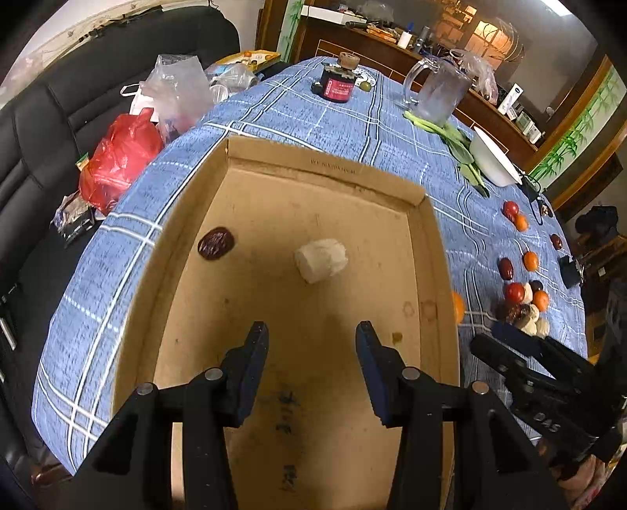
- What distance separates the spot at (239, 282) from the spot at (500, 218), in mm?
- 406 mm
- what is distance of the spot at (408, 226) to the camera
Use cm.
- 23.8 cm
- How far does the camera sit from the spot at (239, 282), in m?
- 0.163 m
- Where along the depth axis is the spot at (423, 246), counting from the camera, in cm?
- 21.2 cm
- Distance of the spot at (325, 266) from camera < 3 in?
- No
